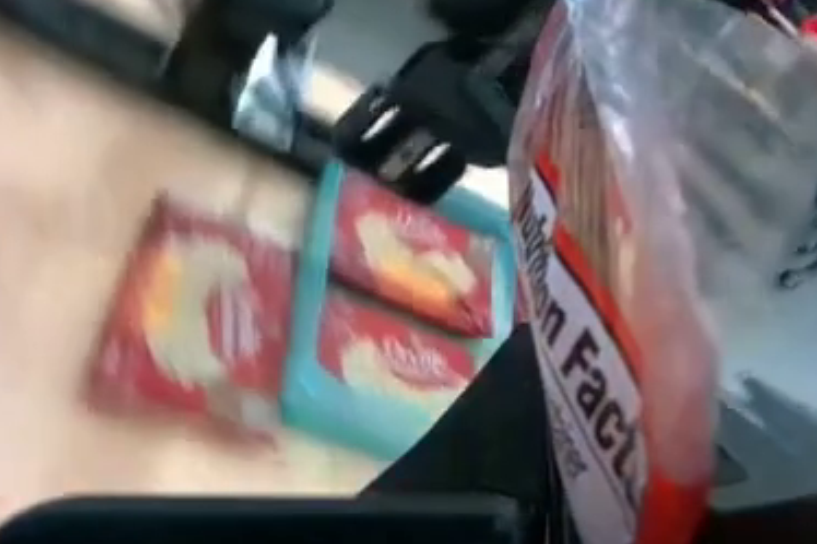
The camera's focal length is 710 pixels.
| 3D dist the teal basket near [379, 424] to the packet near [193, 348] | 13 cm. |
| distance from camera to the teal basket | 46 cm. |
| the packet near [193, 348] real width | 10 cm. |
